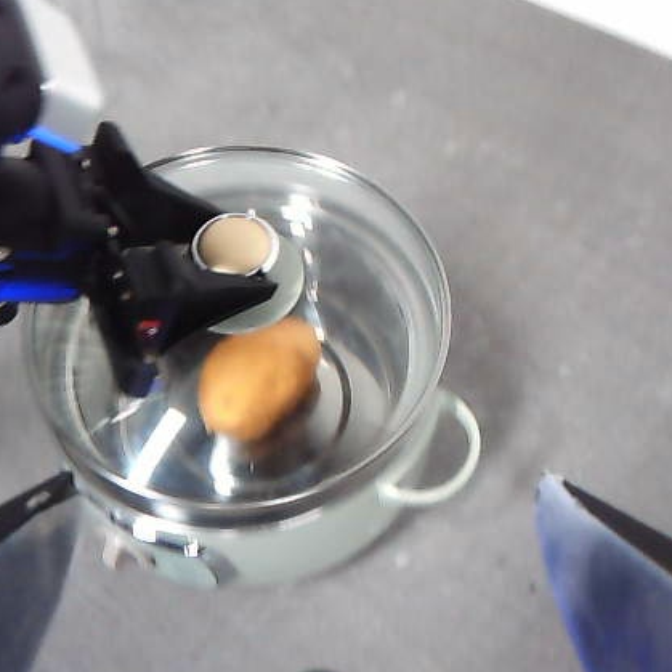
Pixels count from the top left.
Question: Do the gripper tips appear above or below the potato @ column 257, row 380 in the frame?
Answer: Below.

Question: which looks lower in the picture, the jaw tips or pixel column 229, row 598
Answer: Pixel column 229, row 598.

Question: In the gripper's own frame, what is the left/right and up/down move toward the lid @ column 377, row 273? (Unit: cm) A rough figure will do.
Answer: Right: 4 centimetres; down: 5 centimetres.

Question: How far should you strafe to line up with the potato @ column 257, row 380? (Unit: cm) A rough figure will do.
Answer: Left: 3 centimetres.

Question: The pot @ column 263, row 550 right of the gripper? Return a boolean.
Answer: False

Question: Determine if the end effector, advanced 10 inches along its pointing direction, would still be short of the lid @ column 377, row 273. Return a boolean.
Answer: True

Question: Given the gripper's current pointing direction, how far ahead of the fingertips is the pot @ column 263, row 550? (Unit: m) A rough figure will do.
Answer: 0.22 metres.

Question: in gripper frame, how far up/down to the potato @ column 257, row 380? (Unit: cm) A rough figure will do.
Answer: Down: 11 centimetres.

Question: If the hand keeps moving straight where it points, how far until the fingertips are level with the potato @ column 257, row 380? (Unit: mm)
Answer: 301 millimetres.

